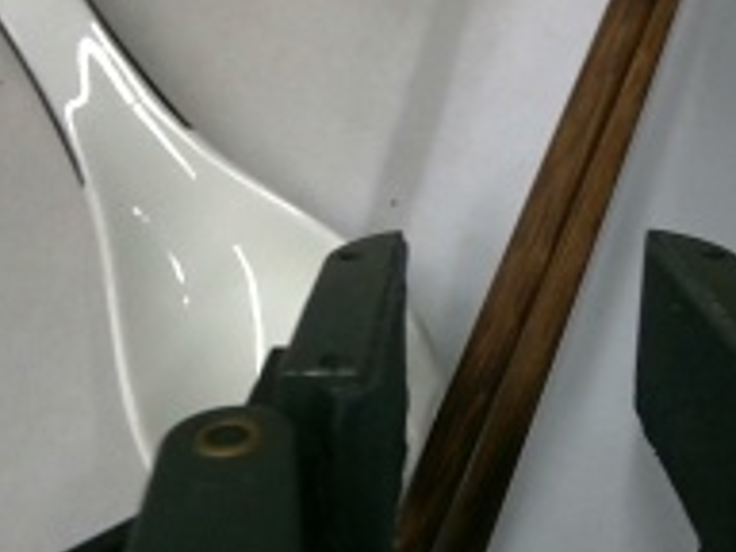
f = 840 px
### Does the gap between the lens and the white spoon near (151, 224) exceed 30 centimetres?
no

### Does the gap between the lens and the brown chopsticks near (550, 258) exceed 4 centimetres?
yes

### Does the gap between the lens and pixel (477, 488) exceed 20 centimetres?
no

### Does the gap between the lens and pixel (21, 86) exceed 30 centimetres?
no

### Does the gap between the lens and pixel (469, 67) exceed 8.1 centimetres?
yes

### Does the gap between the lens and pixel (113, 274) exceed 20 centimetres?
no

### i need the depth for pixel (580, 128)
approximately 9.4 centimetres

